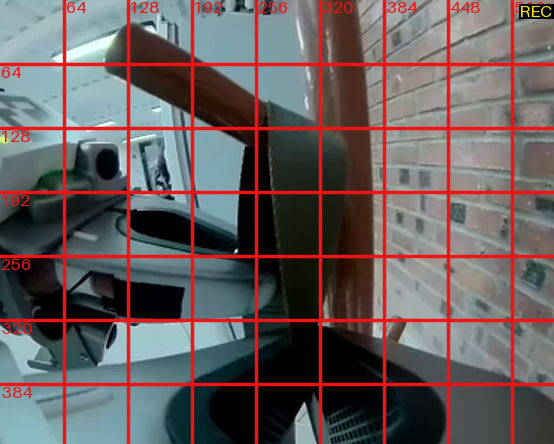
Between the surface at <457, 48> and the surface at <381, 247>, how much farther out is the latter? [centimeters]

43.3

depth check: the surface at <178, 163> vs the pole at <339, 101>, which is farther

surface at <178, 163>

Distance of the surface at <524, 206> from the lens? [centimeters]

21.2

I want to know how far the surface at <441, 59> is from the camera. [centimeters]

30.5

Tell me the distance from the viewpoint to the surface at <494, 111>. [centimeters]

23.1

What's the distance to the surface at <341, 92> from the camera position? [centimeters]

10.0

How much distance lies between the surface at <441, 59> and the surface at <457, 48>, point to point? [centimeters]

4.5

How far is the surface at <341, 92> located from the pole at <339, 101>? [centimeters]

0.5

